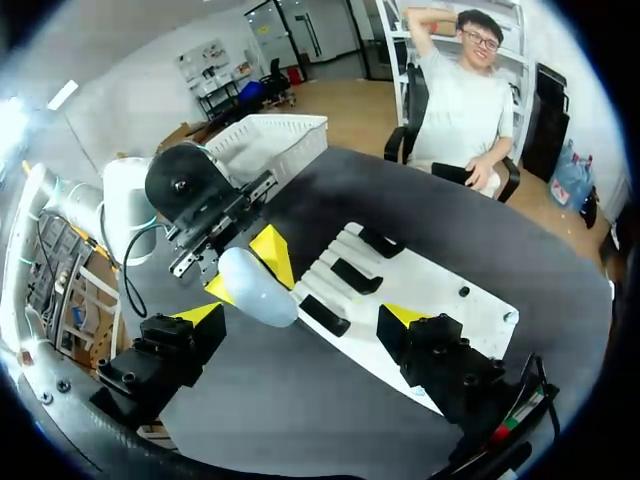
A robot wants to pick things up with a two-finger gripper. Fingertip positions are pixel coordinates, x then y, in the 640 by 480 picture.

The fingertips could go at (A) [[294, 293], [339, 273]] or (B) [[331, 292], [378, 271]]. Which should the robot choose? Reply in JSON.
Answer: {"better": "B", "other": "finger_hits_object"}

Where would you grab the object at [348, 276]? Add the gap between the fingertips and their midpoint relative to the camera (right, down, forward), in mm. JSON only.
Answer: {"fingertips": [[346, 294], [366, 268]], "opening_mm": 42, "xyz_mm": [60, 61, 256]}

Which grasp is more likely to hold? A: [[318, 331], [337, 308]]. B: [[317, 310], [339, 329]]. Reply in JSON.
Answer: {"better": "A", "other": "too_narrow"}

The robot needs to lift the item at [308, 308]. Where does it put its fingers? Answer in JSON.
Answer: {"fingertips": [[315, 332], [338, 305]]}

